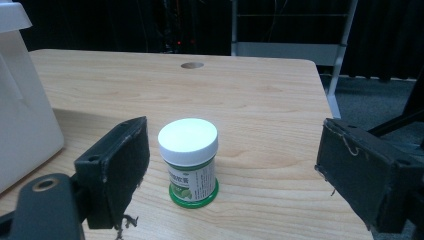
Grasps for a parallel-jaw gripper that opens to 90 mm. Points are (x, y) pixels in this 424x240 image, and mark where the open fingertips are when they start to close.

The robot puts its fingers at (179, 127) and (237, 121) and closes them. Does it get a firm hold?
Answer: No

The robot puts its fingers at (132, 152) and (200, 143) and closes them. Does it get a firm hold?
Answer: No

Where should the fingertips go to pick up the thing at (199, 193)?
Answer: [[149, 171], [231, 161]]

